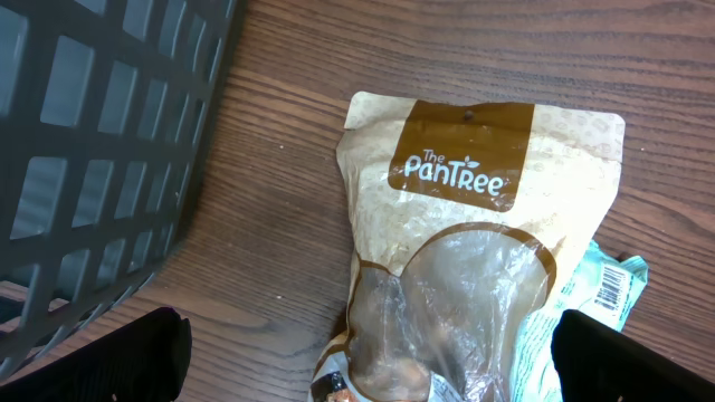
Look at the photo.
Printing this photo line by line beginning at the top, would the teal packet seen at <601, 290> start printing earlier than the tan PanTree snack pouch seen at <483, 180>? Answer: no
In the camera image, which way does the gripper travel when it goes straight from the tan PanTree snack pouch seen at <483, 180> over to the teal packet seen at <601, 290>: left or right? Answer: right
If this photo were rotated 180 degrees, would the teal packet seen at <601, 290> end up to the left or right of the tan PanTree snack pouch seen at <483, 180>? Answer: left
